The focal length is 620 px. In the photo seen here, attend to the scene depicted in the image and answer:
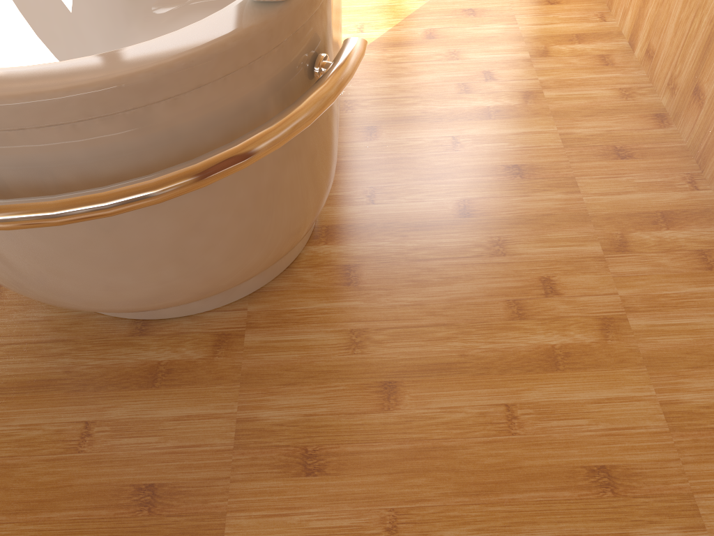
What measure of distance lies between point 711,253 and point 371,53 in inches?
46.7

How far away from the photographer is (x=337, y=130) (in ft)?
4.09

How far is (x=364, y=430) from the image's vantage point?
120 cm

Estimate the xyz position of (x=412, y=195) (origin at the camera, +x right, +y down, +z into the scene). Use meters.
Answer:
(0.14, -0.19, 1.61)

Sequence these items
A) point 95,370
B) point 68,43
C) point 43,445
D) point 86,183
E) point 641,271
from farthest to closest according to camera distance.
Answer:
1. point 68,43
2. point 641,271
3. point 95,370
4. point 43,445
5. point 86,183

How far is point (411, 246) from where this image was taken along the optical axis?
1.50m

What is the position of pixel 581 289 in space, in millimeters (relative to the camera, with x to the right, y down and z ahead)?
(508, 48, 1397)

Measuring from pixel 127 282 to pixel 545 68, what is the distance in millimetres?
1484

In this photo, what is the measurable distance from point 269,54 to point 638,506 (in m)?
0.98

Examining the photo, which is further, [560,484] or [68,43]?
[68,43]

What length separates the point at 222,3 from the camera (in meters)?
2.18

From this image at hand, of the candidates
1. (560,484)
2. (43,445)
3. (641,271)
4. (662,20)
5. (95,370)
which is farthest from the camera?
(662,20)

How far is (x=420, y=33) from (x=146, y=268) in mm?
1446

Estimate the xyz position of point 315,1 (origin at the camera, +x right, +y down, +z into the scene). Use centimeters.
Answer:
(-6, -40, 93)

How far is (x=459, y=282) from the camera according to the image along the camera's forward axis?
142cm

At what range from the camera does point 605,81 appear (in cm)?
190

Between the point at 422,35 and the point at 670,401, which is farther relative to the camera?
the point at 422,35

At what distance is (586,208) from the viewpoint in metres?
1.56

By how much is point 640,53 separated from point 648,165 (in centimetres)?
51

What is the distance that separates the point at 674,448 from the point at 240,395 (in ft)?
2.75

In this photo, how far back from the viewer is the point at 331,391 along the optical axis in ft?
4.11

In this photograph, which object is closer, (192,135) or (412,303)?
(192,135)

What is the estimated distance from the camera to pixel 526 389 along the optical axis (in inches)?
48.9
